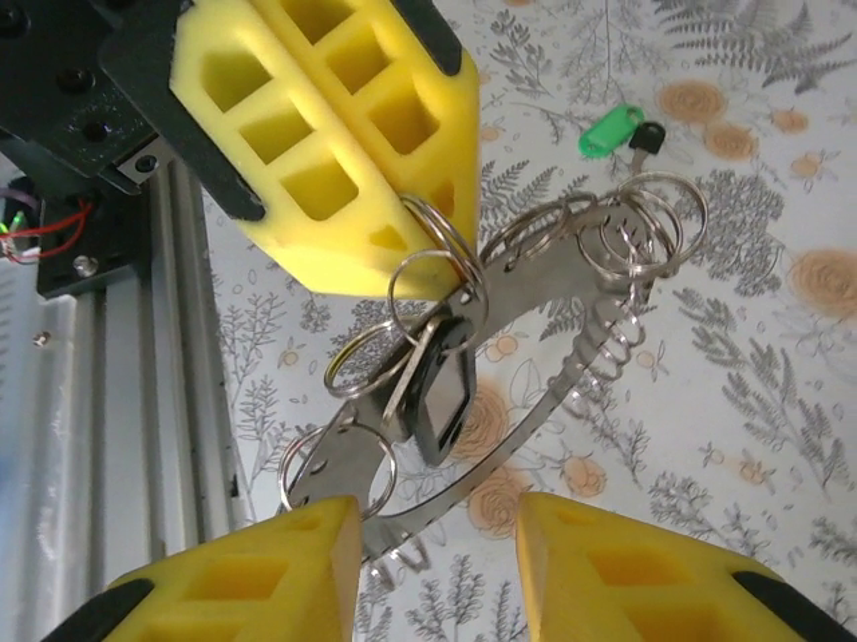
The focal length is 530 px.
required lateral move for the shiny green plastic tag seen at column 617, row 126 = right
forward gap from the gripper tips along the approach axis to the shiny green plastic tag seen at column 617, row 126 (centimetres) = 27.1
